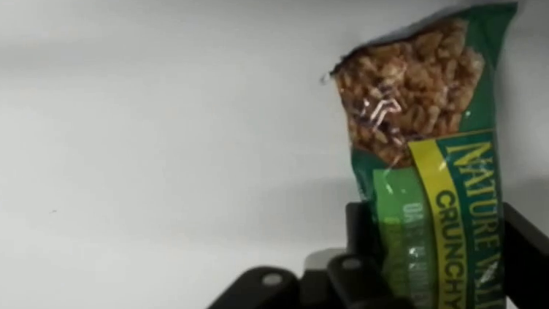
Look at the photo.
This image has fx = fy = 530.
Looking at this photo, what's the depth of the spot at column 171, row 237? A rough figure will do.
It's about 22 cm away.
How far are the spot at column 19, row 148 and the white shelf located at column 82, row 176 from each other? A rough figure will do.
Just about 2 cm.
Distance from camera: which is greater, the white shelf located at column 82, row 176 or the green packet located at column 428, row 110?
Farther: the white shelf
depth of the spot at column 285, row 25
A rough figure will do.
15 cm, roughly.
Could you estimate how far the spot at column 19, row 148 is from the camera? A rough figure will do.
About 19 cm from the camera.
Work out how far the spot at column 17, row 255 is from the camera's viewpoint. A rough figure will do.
The spot at column 17, row 255 sits about 23 cm away.
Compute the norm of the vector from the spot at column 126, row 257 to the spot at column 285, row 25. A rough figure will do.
Somewhere around 13 cm.
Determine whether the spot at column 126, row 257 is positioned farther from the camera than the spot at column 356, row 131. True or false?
True
